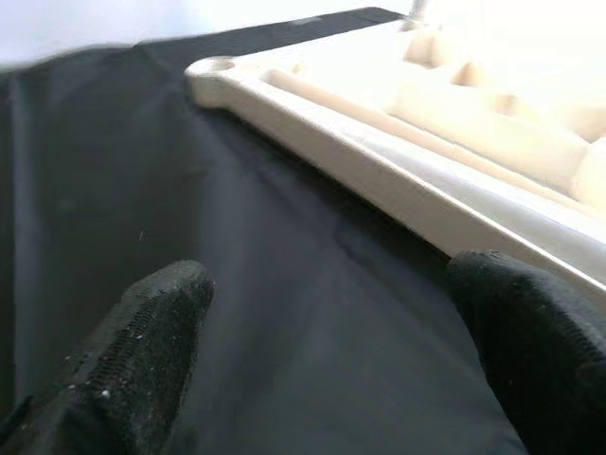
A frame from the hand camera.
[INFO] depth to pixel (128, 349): 6.2 centimeters
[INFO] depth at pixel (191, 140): 35.5 centimeters
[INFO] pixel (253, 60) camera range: 40.0 centimeters
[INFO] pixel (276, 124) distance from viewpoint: 33.5 centimeters
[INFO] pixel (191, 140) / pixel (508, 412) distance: 33.8 centimeters
